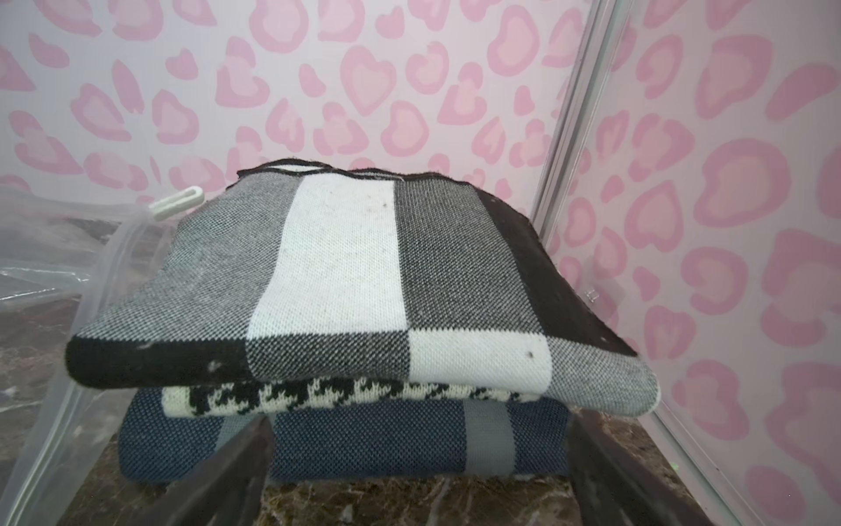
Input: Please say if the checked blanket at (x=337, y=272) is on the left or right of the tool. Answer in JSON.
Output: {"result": "left"}
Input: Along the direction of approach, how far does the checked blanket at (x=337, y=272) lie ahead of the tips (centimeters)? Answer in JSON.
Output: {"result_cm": 9.3}
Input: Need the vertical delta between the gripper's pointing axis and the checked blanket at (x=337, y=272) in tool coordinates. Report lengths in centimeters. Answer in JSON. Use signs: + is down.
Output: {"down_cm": -0.4}
